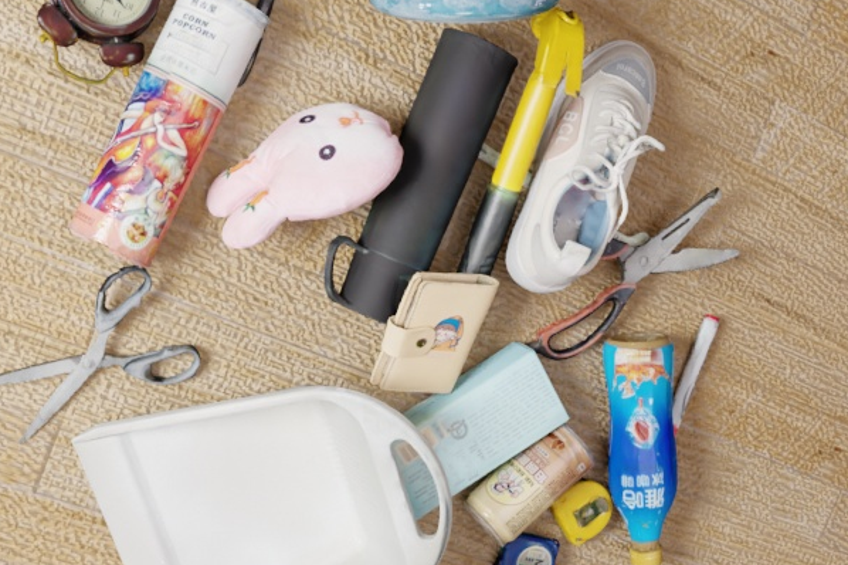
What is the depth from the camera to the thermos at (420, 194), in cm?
107.1
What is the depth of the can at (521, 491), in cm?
118.0
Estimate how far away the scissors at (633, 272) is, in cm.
116.9
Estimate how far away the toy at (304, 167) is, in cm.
102.7
